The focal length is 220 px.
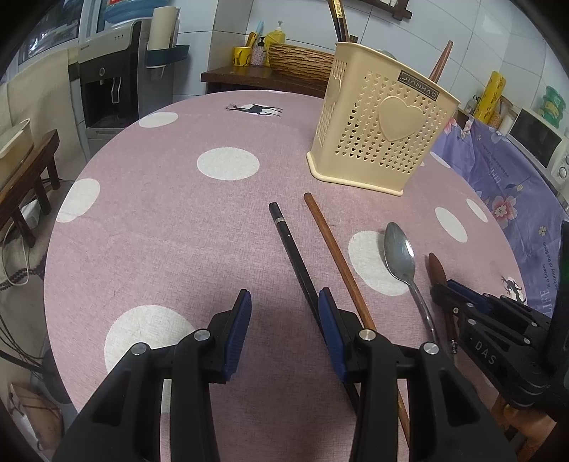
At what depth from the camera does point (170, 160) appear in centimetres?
21.2

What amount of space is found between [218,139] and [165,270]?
0.19 metres

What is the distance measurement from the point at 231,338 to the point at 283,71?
2.840 feet

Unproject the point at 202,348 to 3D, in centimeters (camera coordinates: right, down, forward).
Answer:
(-3.1, 4.1, 7.0)

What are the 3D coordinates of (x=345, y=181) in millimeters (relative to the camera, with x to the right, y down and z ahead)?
(69, -65, 239)

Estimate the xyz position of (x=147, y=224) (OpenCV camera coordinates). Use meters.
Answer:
(-0.114, -0.011, 0.154)

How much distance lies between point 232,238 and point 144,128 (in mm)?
264

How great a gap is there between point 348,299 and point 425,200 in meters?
0.23

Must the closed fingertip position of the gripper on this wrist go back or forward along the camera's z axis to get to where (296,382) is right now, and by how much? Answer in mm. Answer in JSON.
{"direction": "back", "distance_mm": 23}

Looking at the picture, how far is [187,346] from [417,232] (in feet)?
0.81

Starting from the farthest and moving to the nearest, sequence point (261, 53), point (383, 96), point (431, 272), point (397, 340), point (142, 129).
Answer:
point (261, 53) > point (142, 129) > point (431, 272) > point (383, 96) > point (397, 340)

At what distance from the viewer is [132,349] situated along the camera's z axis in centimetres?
6.3

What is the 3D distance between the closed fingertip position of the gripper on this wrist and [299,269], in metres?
0.03

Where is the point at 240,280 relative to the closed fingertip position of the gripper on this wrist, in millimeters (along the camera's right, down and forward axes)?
(-30, -6, 13)

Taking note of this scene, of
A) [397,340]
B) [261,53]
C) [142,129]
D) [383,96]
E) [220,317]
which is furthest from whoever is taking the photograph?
[261,53]

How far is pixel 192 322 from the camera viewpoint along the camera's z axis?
0.12 meters

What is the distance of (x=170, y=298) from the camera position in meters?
0.12

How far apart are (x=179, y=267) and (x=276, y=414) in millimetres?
114

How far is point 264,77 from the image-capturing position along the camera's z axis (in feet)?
2.02

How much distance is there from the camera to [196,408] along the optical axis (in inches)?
1.71

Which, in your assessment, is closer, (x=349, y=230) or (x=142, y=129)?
(x=349, y=230)

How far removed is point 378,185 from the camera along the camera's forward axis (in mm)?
247

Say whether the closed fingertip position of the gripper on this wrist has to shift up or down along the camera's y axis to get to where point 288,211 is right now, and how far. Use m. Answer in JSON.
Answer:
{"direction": "up", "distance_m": 0.059}

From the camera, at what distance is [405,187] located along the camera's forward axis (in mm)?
280

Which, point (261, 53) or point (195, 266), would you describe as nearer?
point (195, 266)

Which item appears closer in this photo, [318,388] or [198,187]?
[318,388]

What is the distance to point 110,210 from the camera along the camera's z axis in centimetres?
15.3
